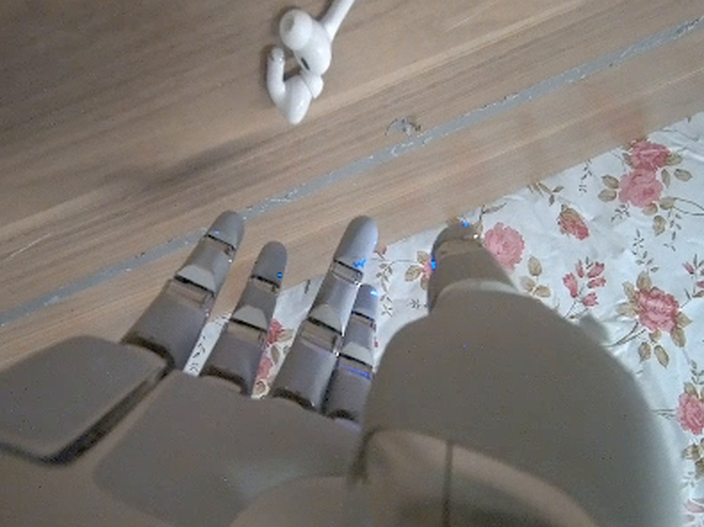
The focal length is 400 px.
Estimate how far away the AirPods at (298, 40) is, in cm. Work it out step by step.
Actual size ≈ 2.3 cm
Edges: (278, 33), (331, 53)
Apparent size = √((331 − 278)² + (53 − 33)²) = 57 px
Depth = focal length × actual size / apparent size = 400 × 2.3 / 57 = 16.1 cm
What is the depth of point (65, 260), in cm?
24.2
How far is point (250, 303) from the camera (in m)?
0.145
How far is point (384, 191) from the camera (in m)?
0.353
